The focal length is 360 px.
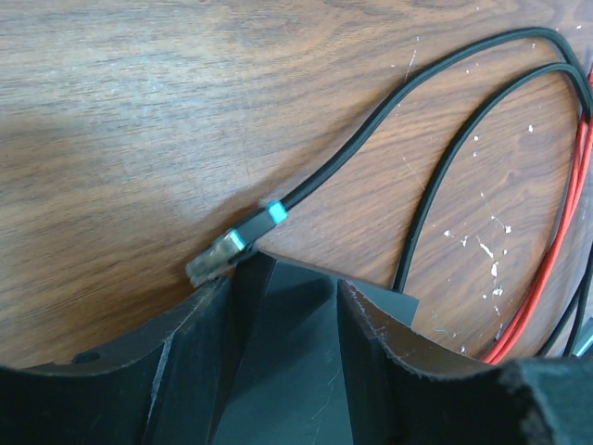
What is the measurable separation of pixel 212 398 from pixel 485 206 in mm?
235

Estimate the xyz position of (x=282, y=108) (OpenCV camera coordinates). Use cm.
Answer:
(-0.9, -5.0, 15.3)

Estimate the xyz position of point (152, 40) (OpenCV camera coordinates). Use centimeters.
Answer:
(-5.0, -6.2, 12.0)

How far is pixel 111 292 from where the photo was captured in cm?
12.6

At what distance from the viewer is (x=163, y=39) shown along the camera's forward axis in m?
0.122

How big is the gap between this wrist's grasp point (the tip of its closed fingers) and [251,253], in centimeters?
1.8

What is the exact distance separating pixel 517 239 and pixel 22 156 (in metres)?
0.340

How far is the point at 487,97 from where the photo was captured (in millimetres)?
244

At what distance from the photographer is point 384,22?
17.8cm

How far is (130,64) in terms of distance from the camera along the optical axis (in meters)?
0.117

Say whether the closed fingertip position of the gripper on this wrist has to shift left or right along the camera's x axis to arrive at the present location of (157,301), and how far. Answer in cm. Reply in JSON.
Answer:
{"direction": "left", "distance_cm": 4.7}

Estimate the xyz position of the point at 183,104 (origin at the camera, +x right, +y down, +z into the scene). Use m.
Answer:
(-0.043, -0.044, 0.129)

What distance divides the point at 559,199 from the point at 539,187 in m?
0.051

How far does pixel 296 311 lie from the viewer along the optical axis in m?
0.147

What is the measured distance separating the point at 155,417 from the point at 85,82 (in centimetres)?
9.9

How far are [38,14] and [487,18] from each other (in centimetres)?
24.2

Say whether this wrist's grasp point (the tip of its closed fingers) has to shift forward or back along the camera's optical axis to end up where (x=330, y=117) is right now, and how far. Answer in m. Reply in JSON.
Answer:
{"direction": "forward", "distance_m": 0.021}

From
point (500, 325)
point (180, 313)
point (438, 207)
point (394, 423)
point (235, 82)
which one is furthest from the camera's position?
point (500, 325)

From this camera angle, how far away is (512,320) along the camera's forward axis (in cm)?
33.2

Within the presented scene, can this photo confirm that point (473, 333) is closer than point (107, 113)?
No

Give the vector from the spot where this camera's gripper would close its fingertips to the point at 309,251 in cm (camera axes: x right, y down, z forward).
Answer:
(1.2, -1.2, 2.8)

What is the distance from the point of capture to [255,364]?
140 millimetres

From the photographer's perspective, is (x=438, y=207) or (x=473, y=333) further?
(x=473, y=333)

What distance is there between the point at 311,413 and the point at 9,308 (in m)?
0.123

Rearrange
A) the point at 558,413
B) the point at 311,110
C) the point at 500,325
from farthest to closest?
1. the point at 500,325
2. the point at 311,110
3. the point at 558,413

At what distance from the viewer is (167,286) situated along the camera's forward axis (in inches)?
5.41
